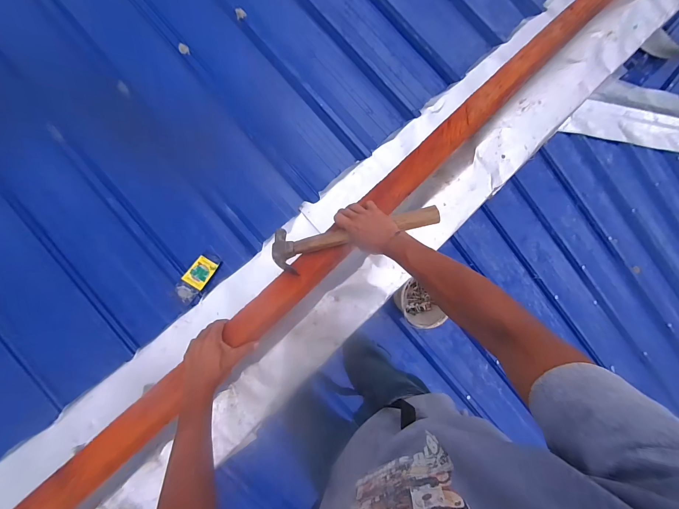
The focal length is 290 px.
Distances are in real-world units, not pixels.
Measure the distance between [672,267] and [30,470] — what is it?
319.2cm

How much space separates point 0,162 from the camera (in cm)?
92.1

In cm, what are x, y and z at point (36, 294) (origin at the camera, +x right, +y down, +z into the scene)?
(-96.6, 12.6, 92.0)

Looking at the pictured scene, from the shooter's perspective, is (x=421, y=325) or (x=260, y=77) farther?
(x=421, y=325)

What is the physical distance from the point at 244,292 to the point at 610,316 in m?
2.12

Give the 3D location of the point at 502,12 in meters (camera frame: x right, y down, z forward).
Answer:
(0.662, -0.981, 1.168)

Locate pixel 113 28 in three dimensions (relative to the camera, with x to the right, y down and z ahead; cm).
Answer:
(-79.7, -79.6, 101.7)

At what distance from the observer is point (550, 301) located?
5.253 ft

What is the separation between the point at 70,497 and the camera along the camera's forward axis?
1.578 feet

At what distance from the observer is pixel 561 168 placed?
5.258ft

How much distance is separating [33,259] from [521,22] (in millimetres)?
1943

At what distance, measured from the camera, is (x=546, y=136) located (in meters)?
0.77

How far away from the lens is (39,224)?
90.9 cm

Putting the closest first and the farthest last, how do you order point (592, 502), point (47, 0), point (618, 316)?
point (592, 502) < point (47, 0) < point (618, 316)

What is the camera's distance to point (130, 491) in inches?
21.99

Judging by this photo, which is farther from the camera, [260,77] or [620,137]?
[620,137]

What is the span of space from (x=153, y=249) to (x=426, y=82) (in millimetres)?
1138

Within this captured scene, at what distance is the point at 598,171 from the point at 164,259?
7.249 ft

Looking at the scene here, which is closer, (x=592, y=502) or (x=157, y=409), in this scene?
(x=592, y=502)

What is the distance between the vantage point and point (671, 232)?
1.79 meters

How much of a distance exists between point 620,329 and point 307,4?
7.935 ft

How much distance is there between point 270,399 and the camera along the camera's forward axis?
0.62m

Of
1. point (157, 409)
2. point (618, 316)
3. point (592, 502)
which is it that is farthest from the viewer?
point (618, 316)
